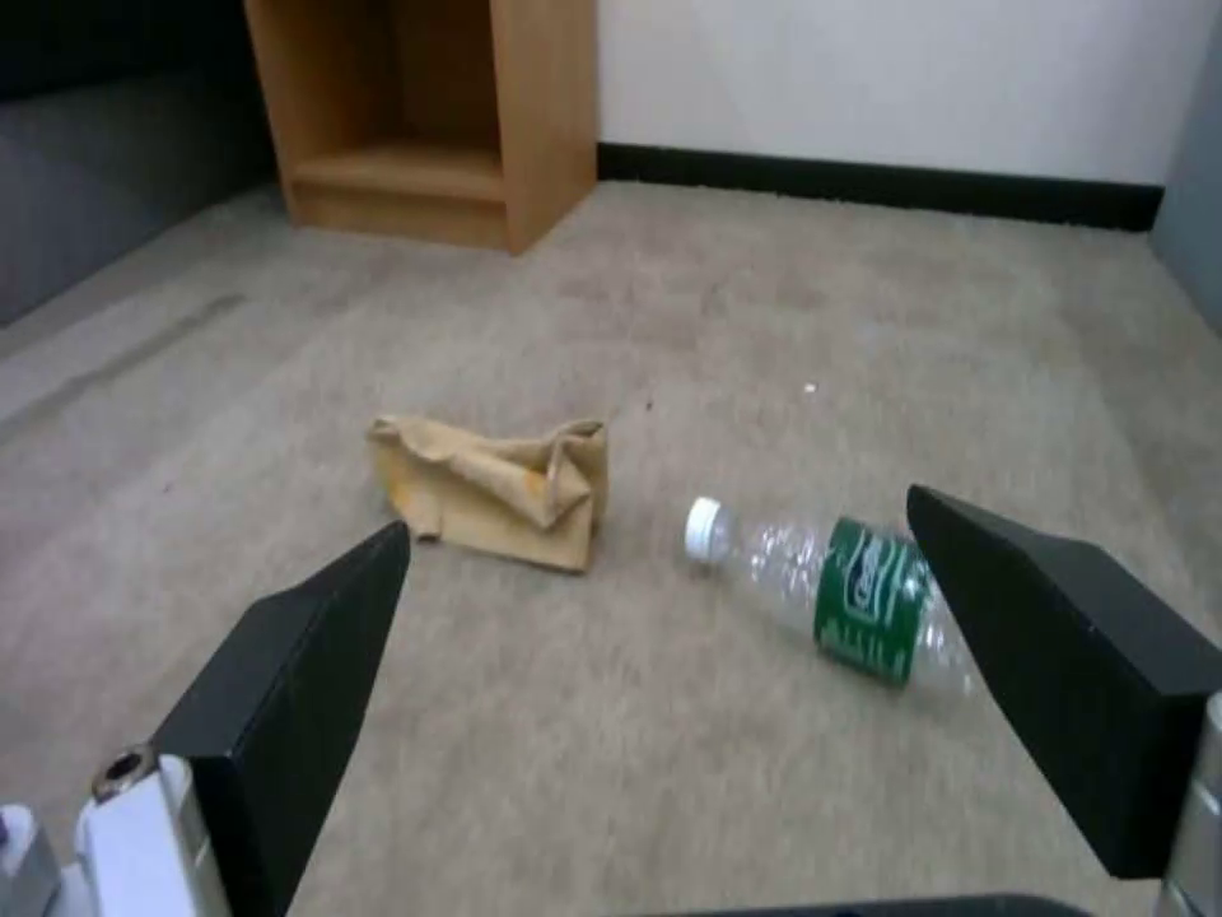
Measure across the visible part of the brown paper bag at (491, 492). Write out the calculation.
Physical size ~ 16.5 cm
Edge pixels: (386, 491), (606, 495)
Apparent size = sqrt((606 - 386)**2 + (495 - 491)**2) = 220 px
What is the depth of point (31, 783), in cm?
33.0
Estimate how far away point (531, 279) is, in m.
0.796
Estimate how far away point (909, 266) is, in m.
0.800
